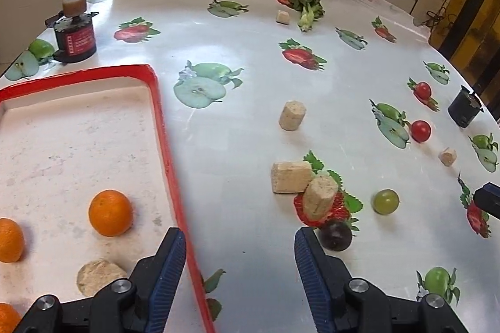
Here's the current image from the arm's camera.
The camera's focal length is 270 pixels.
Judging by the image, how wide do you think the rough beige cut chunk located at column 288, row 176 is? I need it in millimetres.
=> Close to 37 millimeters.
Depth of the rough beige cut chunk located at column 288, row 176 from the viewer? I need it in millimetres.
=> Estimated at 226 millimeters.
